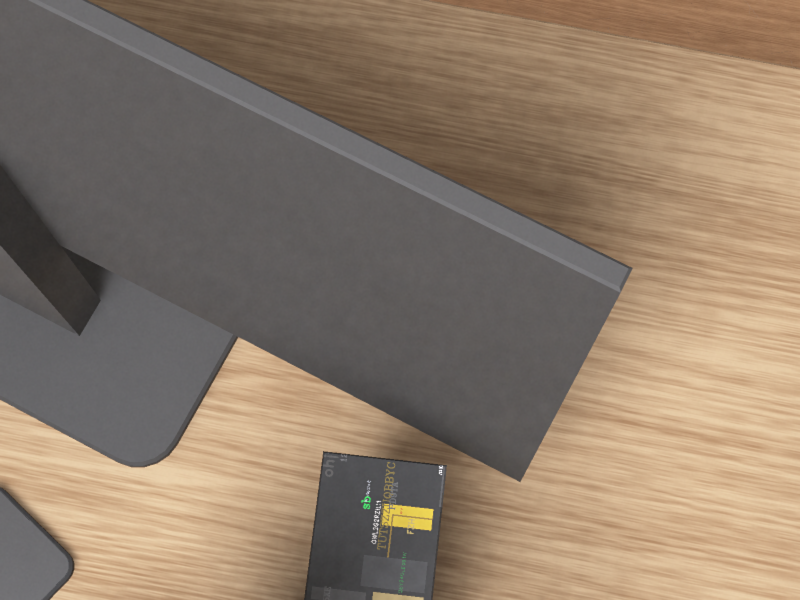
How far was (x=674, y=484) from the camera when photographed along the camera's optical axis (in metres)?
0.887

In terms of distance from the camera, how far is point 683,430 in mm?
896

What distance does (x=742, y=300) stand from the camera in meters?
0.916

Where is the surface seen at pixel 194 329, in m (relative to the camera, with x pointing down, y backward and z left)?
(0.018, -0.902, 0.123)

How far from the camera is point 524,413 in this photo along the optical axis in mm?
621

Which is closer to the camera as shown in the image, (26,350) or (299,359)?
(299,359)

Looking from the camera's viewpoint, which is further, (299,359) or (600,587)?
(600,587)

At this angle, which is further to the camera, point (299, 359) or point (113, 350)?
point (113, 350)

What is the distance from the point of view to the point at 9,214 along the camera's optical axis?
716 millimetres

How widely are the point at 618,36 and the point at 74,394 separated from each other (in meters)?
0.405

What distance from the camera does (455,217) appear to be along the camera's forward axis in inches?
16.93

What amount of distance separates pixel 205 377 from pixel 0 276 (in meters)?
0.136

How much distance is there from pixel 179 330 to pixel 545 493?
0.237 metres

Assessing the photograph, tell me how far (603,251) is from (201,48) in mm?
284

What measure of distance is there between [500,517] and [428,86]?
274 mm

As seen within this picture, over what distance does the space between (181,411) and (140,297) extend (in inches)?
2.93

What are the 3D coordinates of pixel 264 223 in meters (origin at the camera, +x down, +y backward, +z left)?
(-0.028, -0.545, 0.049)

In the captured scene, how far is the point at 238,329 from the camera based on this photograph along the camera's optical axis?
77.3 cm

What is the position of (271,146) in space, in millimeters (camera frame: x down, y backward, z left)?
(-46, -455, 39)

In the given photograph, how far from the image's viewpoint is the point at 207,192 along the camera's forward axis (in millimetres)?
545

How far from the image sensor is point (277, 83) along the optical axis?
95.3 centimetres
